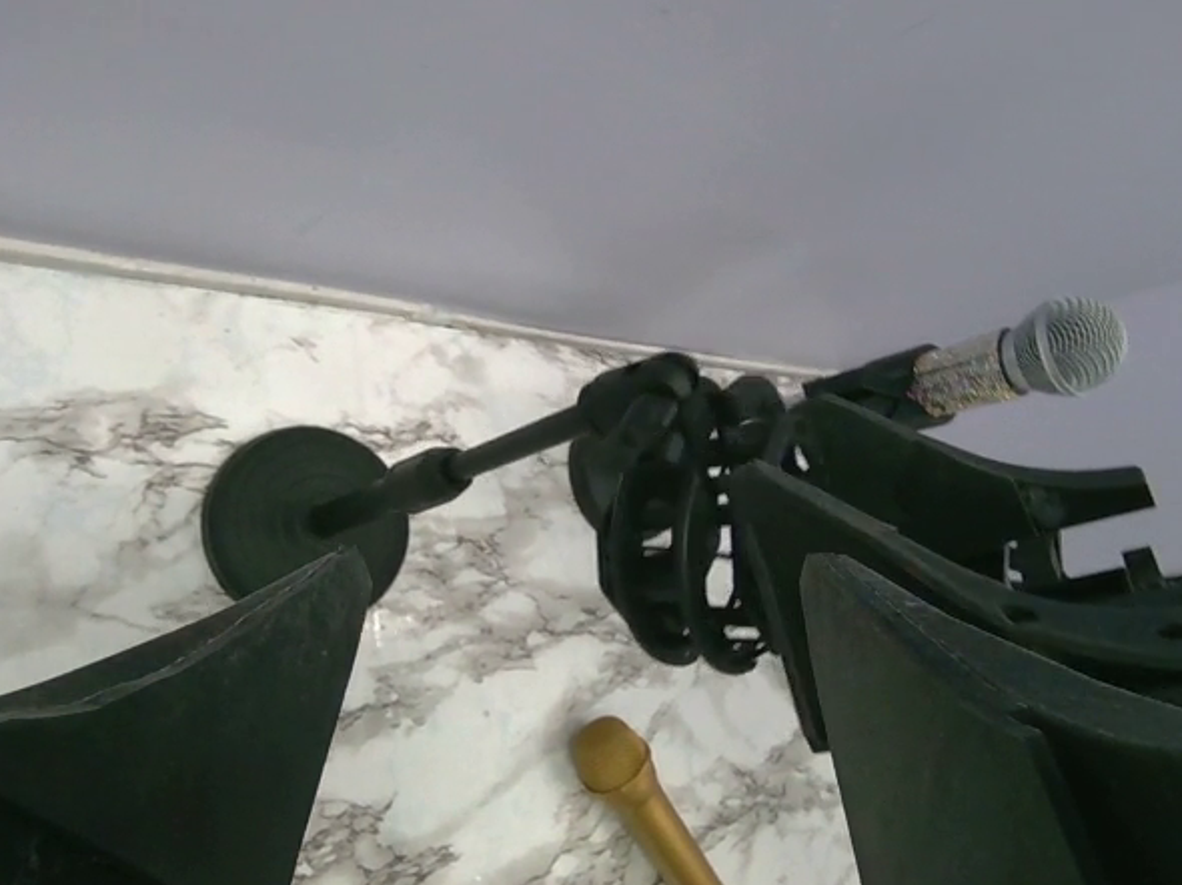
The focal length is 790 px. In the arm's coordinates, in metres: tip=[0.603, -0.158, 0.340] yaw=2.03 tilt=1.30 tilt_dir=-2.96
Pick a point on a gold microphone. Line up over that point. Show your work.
Gold microphone: pixel (610, 753)
Spot straight below the gripper: (135, 662)
Offset right in the image ≈ 0.268 m
Offset up in the image ≈ -0.044 m
Image right, in the arm's axes = (cos(yaw), sin(yaw)) = (cos(2.03), sin(2.03)) = (-0.443, 0.896)
Image up, in the arm's axes = (-sin(yaw), cos(yaw)) = (-0.896, -0.443)
Move = offset right × image right + offset up × image up = 0.268 × (-0.443, 0.896) + (-0.044) × (-0.896, -0.443) = (-0.079, 0.260) m
Goal = tip + move = (0.603, -0.158) + (-0.079, 0.260) = (0.524, 0.102) m
Distance to move = √((-0.079)² + 0.260²) = 0.272 m
Lined up already (within 0.02 m)? 0.272 ≥ 0.02, so no
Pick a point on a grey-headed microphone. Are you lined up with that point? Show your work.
Grey-headed microphone: pixel (1068, 345)
Spot straight below the gripper: (135, 662)
Offset right in the image ≈ 0.305 m
Offset up in the image ≈ 0.153 m
Image right, in the arm's axes = (cos(yaw), sin(yaw)) = (cos(2.03), sin(2.03)) = (-0.443, 0.896)
Image up, in the arm's axes = (-sin(yaw), cos(yaw)) = (-0.896, -0.443)
Move = offset right × image right + offset up × image up = 0.305 × (-0.443, 0.896) + 0.153 × (-0.896, -0.443) = (-0.272, 0.206) m
Goal = tip + move = (0.603, -0.158) + (-0.272, 0.206) = (0.331, 0.048) m
Distance to move = √((-0.272)² + 0.206²) = 0.341 m
Lined up (within 0.02 m)? 0.341 ≥ 0.02, so no
